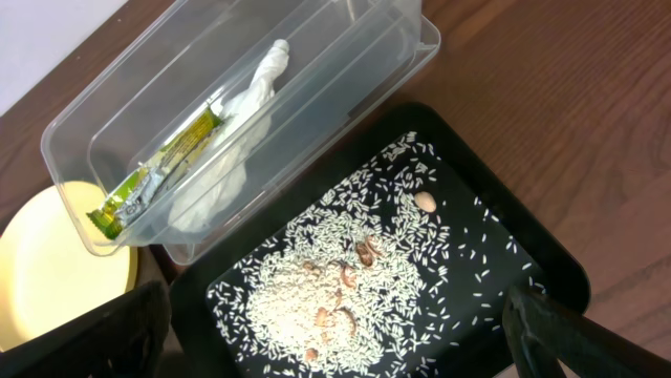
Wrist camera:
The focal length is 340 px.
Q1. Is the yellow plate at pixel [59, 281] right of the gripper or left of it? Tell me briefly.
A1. Easy: left.

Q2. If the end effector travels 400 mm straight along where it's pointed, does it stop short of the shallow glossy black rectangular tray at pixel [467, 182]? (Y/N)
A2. N.

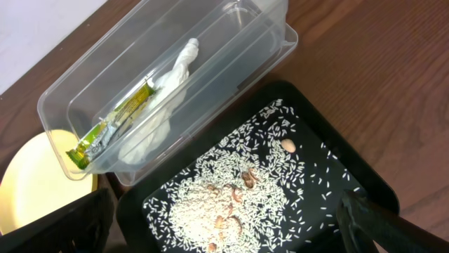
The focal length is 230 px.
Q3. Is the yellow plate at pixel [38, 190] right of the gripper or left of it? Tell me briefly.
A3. Easy: left.

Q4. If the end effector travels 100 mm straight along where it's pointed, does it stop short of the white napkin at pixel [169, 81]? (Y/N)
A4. Y.

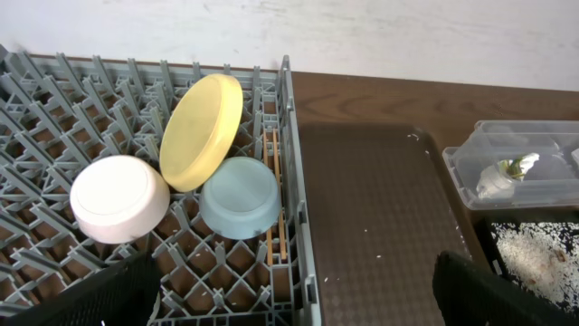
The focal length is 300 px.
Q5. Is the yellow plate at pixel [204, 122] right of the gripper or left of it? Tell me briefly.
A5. Easy: left.

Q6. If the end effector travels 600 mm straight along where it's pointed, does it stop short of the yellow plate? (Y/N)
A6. N.

